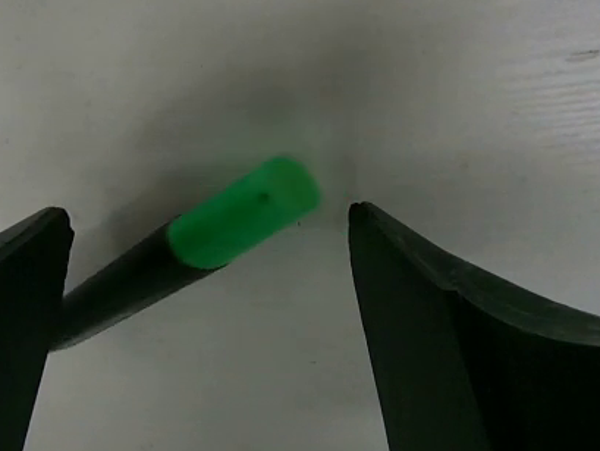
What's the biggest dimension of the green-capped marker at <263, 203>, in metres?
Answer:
0.04 meters
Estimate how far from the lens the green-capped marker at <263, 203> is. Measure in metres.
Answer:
0.14 meters
